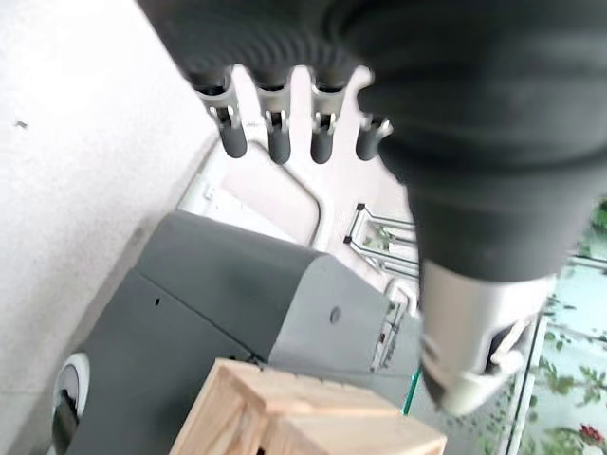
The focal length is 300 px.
How much more depth does the point at (161,163) have than the point at (431,385)?
A: 85.6 cm
B: 48.7 cm
-> B
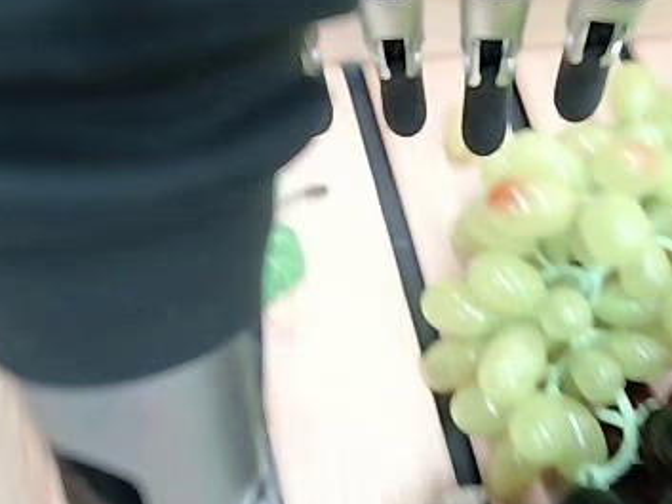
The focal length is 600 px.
How much more depth does the point at (414,118) have than the point at (113,444)?
A: 8.5 cm
B: 13.6 cm
-> A
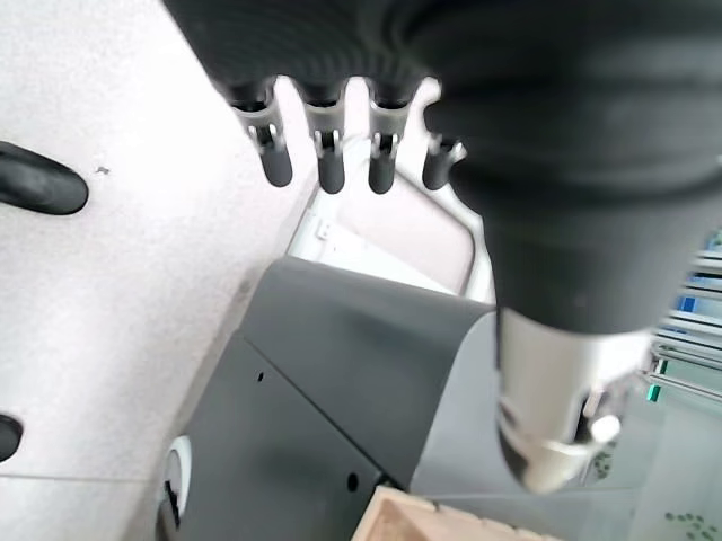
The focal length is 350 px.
How much more depth does the point at (75,481) have than the point at (328,467)?
A: 6.3 cm
B: 18.6 cm
C: 3.7 cm
D: 10.9 cm
-> B
